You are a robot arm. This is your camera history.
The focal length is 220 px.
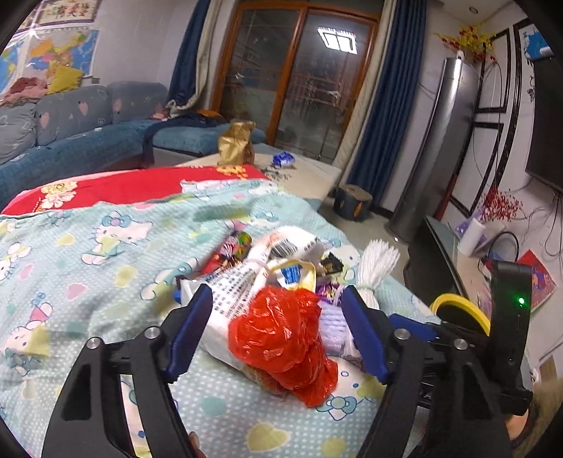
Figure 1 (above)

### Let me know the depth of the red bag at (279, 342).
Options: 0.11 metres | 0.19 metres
0.11 metres

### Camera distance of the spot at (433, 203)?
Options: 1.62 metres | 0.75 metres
1.62 metres

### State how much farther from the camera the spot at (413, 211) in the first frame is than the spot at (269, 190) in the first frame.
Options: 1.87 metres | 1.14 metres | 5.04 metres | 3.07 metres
1.14 metres

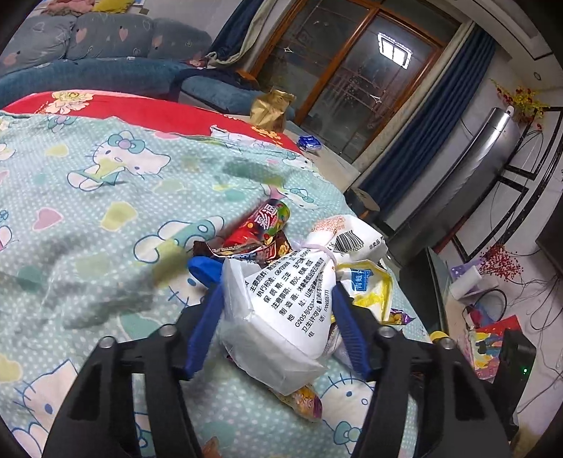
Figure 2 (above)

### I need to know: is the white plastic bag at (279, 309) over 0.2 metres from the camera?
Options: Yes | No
No

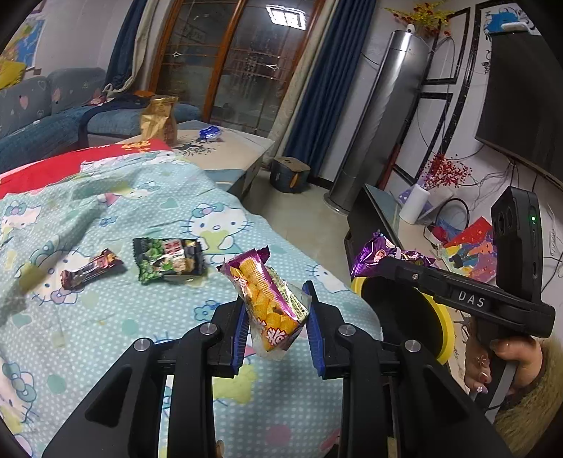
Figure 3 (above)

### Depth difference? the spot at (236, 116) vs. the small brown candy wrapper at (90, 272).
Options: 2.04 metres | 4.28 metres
2.04 metres

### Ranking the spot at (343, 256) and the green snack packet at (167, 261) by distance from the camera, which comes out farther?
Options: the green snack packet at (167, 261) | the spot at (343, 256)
the spot at (343, 256)

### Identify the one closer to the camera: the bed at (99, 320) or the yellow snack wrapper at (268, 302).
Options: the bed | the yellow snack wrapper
the yellow snack wrapper

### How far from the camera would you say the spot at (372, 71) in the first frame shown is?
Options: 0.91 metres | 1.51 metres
1.51 metres

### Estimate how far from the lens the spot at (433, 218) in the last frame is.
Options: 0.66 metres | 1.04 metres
1.04 metres

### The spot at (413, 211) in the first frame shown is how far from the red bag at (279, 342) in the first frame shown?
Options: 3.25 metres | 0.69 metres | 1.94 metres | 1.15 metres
1.94 metres

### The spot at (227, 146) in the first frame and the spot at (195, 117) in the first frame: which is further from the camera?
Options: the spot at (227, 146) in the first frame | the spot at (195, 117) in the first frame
the spot at (195, 117) in the first frame

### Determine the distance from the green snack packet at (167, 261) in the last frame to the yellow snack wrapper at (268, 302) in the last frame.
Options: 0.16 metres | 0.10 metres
0.16 metres

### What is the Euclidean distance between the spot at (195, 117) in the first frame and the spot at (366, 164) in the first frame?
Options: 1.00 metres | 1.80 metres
1.80 metres

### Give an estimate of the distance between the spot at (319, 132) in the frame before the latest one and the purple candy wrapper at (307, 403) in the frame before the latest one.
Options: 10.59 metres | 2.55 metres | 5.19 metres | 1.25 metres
2.55 metres

